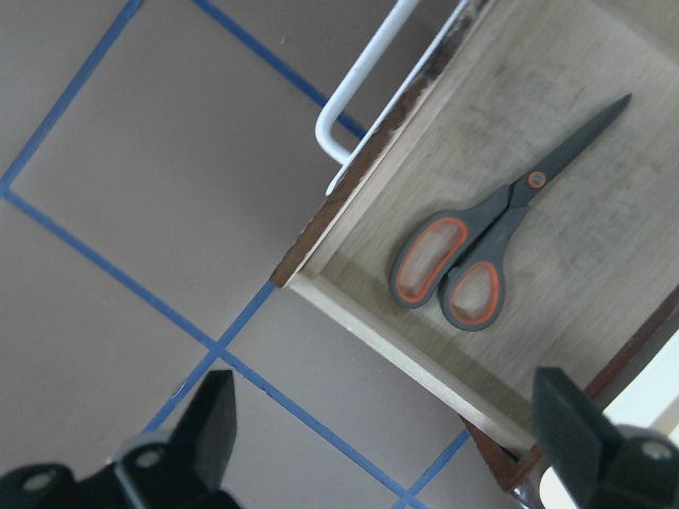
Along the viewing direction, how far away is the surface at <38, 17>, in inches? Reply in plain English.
The distance from the camera to the surface at <38, 17> is 16.3 in.
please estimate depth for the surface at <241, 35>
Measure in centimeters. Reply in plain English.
The range from the camera to the surface at <241, 35> is 42.0 cm.
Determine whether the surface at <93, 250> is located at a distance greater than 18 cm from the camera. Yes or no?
Yes.
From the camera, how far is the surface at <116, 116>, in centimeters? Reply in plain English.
From the lens, the surface at <116, 116> is about 42.6 cm away.
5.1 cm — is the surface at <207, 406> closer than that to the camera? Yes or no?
No.
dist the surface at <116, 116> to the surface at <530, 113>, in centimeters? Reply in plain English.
A straight line from the surface at <116, 116> to the surface at <530, 113> would be 33.6 cm long.
